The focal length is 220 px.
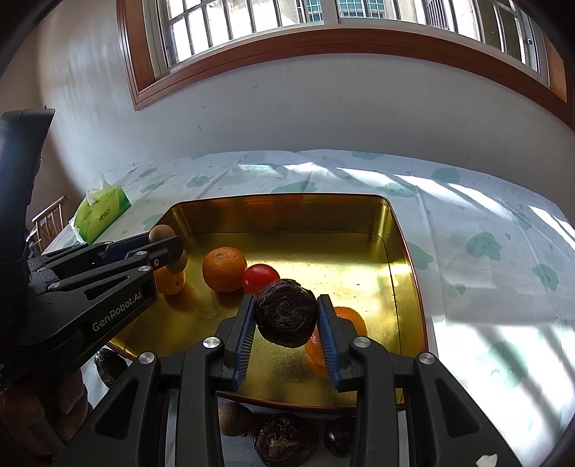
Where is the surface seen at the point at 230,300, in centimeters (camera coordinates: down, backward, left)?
(5.0, -18.7, 5.0)

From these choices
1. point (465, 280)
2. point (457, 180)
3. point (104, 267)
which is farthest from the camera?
point (457, 180)

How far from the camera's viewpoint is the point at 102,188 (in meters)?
0.312

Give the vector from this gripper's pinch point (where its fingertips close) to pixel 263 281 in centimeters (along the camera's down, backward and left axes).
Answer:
(-0.8, -4.1, 1.9)

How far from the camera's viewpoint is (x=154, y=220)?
0.317 m

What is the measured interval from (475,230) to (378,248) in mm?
149

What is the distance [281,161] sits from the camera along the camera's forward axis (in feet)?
1.321

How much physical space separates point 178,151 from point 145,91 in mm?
298

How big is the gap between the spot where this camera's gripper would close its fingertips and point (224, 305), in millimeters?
80

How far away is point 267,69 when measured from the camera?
1.413 ft

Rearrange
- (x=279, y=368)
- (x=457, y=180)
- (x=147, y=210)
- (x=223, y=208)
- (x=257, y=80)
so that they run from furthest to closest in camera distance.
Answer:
(x=257, y=80), (x=147, y=210), (x=457, y=180), (x=223, y=208), (x=279, y=368)

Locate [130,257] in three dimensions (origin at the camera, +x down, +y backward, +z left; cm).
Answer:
(0.8, -11.3, 9.7)

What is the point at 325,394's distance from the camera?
119 mm

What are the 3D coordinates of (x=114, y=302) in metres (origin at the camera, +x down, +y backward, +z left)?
(0.023, -0.067, 0.069)

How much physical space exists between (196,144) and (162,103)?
224 millimetres

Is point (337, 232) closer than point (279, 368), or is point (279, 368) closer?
point (279, 368)

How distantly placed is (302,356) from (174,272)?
0.427ft

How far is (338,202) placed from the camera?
205 mm

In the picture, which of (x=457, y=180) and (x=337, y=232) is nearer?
(x=337, y=232)

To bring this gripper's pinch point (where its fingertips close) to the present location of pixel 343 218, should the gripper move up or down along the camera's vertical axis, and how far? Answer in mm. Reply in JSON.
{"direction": "up", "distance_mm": 63}

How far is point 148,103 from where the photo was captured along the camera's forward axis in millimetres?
588

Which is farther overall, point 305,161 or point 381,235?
point 305,161

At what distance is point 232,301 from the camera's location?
0.611 ft

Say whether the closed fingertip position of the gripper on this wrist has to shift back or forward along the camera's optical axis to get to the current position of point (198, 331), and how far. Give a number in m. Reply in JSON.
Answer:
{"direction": "forward", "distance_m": 0.037}

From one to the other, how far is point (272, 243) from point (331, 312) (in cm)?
14.5

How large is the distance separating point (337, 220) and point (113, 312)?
0.202 meters

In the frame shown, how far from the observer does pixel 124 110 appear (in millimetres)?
641
